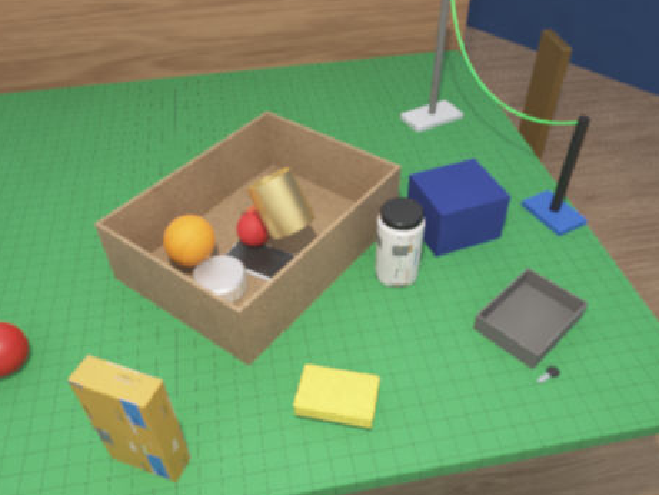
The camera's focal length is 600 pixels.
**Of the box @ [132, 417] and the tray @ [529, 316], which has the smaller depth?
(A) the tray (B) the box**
B

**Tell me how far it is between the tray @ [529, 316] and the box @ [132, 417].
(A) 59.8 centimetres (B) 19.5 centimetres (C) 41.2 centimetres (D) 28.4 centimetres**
A

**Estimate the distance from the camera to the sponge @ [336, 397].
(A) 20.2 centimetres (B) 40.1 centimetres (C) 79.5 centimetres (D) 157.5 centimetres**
C

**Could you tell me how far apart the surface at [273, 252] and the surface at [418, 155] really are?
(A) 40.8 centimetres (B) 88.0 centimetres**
A

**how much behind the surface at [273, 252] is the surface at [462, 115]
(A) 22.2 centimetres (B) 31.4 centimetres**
B

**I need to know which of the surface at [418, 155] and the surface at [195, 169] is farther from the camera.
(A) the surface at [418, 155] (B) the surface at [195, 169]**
A

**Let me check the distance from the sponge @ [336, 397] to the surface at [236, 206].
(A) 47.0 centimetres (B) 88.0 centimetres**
A

